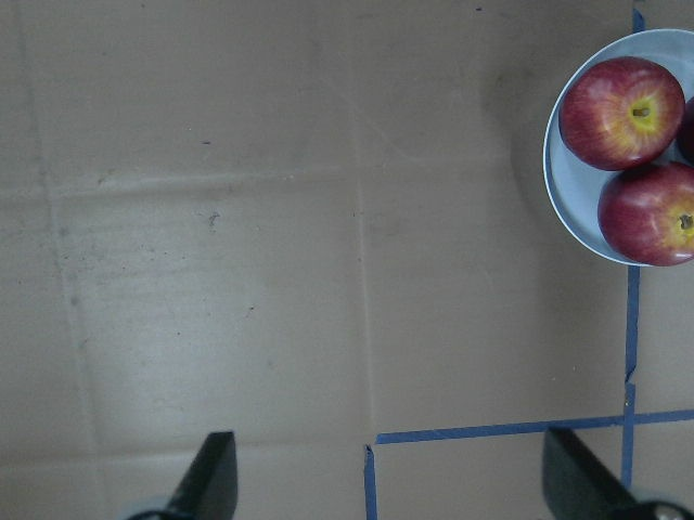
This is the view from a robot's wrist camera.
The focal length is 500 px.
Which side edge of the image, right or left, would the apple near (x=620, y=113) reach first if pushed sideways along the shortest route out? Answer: Right
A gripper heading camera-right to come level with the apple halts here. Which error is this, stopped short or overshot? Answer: Stopped short
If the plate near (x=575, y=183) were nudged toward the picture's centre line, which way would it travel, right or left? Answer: Left
